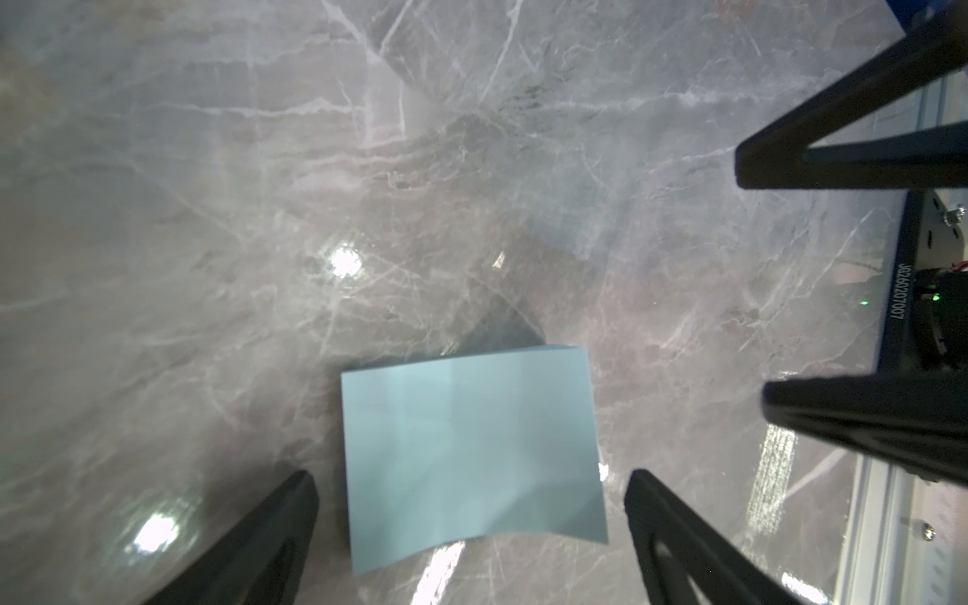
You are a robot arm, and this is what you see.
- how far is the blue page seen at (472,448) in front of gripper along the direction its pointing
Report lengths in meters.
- In the gripper's forward direction, the gap from the tips to the blue page seen at (472,448) measures 0.013 meters.
